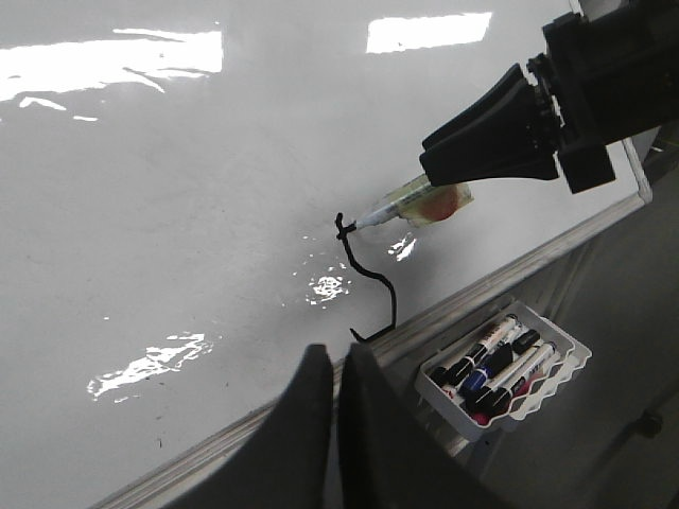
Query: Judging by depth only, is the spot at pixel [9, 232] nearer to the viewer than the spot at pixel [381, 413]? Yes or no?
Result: No.
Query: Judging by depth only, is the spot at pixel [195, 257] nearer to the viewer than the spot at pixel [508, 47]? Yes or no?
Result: Yes.
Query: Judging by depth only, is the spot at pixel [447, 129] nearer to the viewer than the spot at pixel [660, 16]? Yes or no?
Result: No.
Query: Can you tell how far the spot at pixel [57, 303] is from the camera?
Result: 0.244 meters.
